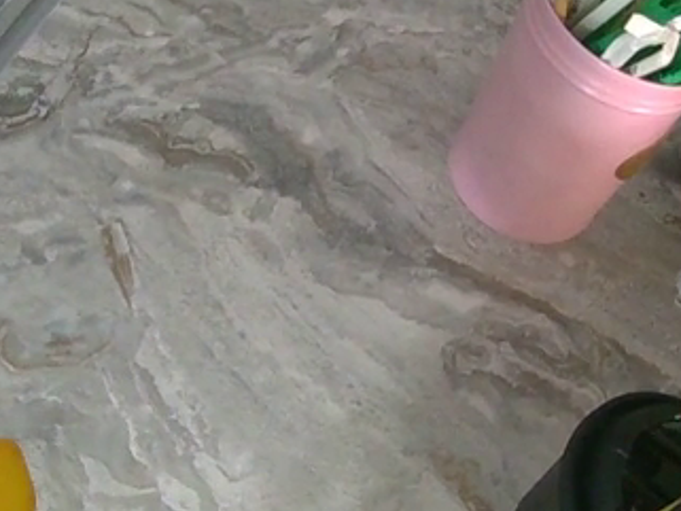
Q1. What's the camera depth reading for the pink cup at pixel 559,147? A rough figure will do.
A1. 17 inches.

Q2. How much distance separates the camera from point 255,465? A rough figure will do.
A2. 17 inches.

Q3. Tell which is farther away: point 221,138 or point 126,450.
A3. Point 221,138.

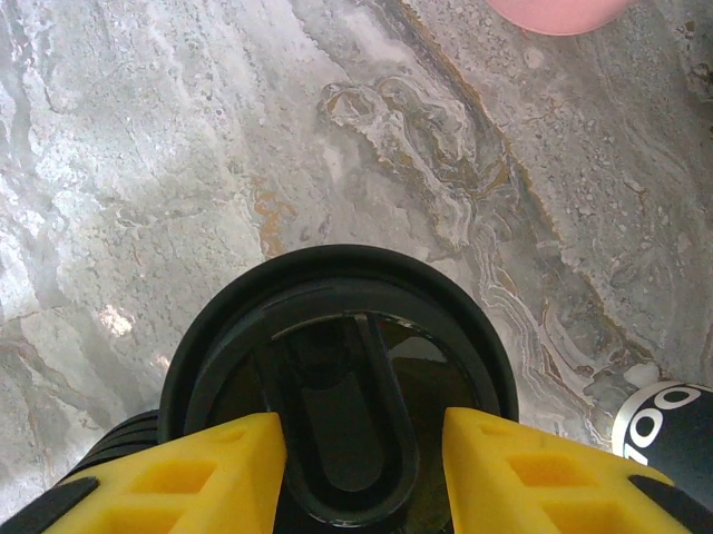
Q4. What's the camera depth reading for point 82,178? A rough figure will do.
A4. 8 inches.

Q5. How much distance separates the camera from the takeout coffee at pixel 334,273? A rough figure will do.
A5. 4 inches.

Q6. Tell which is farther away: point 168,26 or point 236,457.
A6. Point 168,26.

